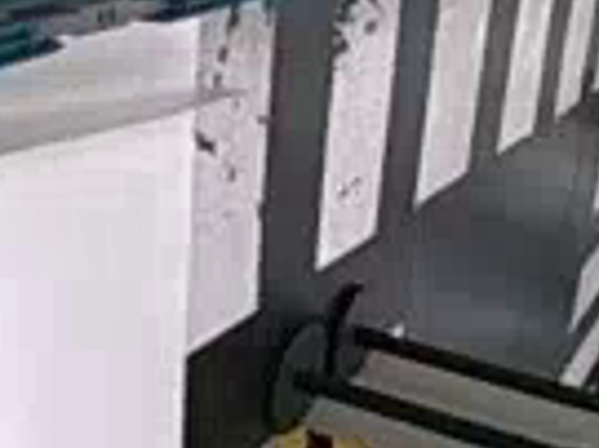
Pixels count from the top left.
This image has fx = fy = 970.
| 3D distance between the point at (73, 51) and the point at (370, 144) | 2.38 m |
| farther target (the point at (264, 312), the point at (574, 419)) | the point at (574, 419) |
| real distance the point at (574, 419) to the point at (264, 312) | 1.25 m |
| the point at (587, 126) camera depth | 5.86 m |
